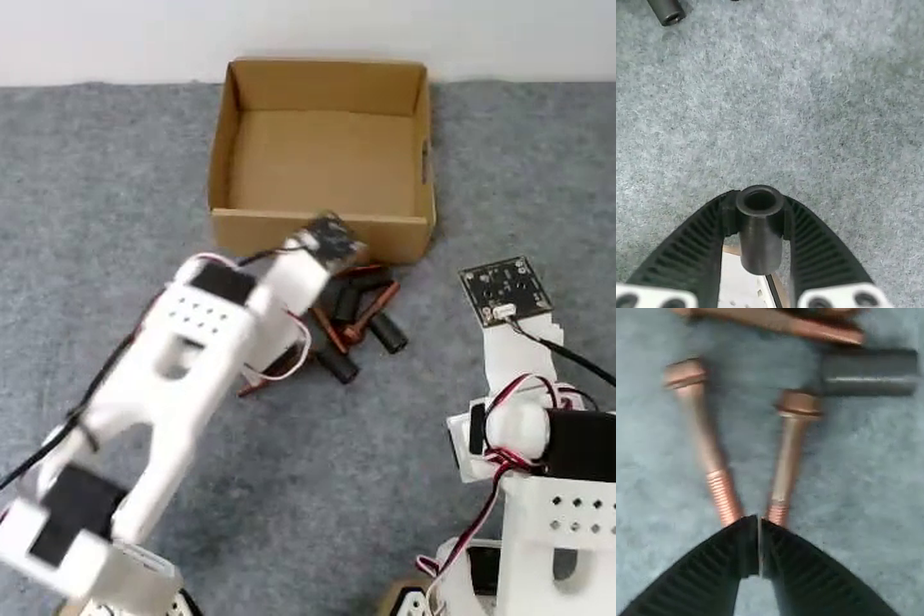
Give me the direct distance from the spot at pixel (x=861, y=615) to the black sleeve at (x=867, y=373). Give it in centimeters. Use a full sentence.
The spot at pixel (x=861, y=615) and the black sleeve at (x=867, y=373) are 8.9 cm apart.
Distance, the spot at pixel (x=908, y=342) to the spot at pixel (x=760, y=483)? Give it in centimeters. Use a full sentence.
The Euclidean distance from the spot at pixel (x=908, y=342) to the spot at pixel (x=760, y=483) measures 8.5 cm.
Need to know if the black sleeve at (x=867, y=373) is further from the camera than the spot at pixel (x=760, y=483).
Nope.
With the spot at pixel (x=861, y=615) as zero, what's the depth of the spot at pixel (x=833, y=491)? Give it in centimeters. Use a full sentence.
Taking the spot at pixel (x=861, y=615) as the reference, the spot at pixel (x=833, y=491) is farther away by 8.3 cm.
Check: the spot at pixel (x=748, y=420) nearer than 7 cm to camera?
Nope.
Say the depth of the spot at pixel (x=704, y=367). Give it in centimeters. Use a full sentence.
The spot at pixel (x=704, y=367) is at a depth of 16.3 cm.
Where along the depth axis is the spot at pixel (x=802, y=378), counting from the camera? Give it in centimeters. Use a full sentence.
The spot at pixel (x=802, y=378) appears at a camera distance of 15.9 cm.
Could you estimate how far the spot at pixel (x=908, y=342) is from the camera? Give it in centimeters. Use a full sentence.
The z-distance from the camera to the spot at pixel (x=908, y=342) is 15.2 cm.
